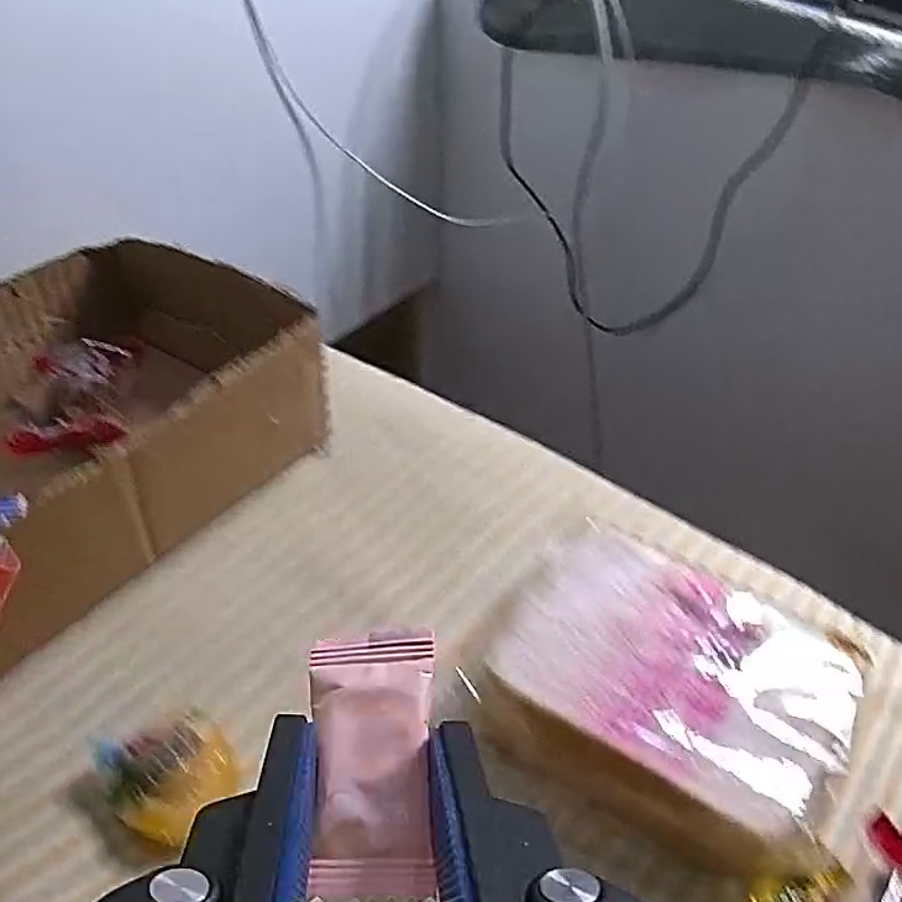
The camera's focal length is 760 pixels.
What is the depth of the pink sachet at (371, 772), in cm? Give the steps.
Real size ≈ 4.5 cm
Endpoints: (371, 896), (372, 635)
Size in the image = √((372 - 371)² + (896 - 635)²) = 261 px
Distance from the camera = focal length · real size / size in the image = 760 · 4.5 / 261 = 13.1 cm
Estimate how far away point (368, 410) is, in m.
0.343
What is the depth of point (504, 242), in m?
0.624
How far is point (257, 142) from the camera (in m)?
0.471
